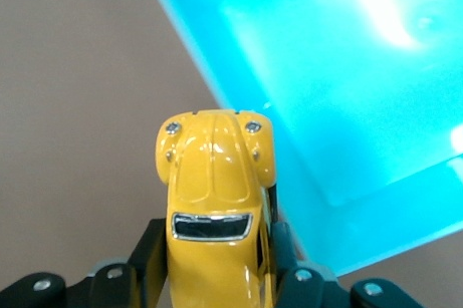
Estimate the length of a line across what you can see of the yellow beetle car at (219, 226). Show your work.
Physical size: about 3.8 cm
Edges: (167, 230), (270, 223)
Apparent size = sqrt((270 - 167)^2 + (230 - 223)^2) = 103 px
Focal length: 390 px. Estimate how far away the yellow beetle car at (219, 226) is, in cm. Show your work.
Distance from the camera = focal length * physical size / apparent size = 390 * 3.8 / 103 = 14.4 cm
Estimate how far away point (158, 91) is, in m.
0.392
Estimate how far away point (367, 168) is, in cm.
35.3
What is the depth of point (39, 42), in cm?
41.6
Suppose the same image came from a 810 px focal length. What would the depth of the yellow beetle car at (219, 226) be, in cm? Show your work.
Distance from the camera = focal length * physical size / apparent size = 810 * 3.8 / 103 = 29.9 cm
